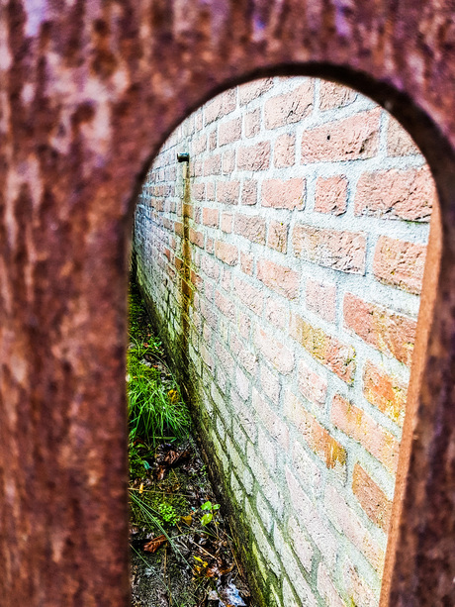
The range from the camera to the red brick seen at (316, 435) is thirty-one inches.
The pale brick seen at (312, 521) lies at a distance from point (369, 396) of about ten inches.
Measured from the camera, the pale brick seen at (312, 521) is thirty-two inches away.
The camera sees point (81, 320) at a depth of twelve inches.
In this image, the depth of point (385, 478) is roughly twenty-five inches.
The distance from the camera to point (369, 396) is twenty-six inches.
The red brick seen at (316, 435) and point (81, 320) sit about twenty-one inches from each other.
